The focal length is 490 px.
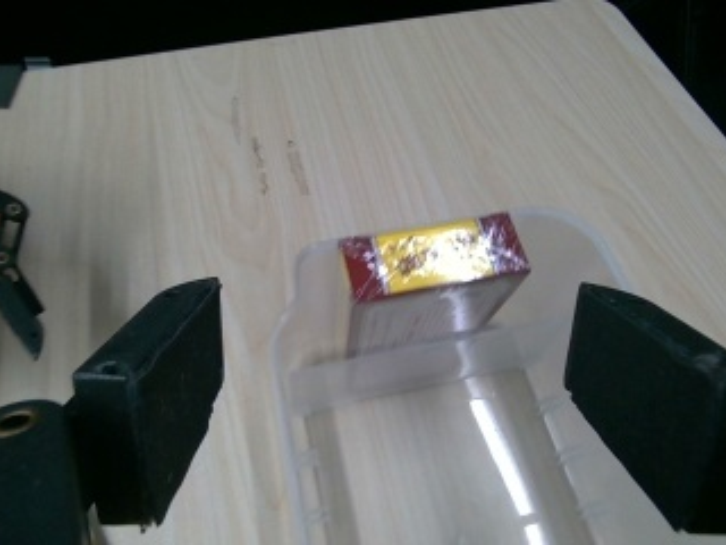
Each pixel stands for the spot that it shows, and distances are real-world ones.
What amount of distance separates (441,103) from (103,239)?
0.256 meters

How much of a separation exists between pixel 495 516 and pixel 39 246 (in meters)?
0.299

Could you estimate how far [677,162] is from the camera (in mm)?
359

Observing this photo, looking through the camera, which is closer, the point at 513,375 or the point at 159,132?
the point at 513,375

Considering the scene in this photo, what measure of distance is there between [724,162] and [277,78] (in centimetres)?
33.4

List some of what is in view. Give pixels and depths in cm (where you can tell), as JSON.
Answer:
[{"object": "clear plastic container", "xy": [457, 443]}, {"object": "red-and-yellow box", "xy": [432, 266], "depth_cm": 15.7}]

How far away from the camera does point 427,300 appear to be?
0.164 meters

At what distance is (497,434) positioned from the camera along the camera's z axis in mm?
255

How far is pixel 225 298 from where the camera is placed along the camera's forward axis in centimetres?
28.4

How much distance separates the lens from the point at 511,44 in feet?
1.359

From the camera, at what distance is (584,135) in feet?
1.200

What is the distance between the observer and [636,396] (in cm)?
8.1

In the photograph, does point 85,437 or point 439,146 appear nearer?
point 85,437

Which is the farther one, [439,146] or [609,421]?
[439,146]

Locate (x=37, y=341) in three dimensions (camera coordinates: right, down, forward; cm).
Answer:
(-14.7, 3.1, 21.6)

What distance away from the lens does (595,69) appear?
0.404 metres

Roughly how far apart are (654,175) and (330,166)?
0.746 ft

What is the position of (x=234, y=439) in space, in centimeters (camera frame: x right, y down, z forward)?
(-6.5, 8.4, 24.6)
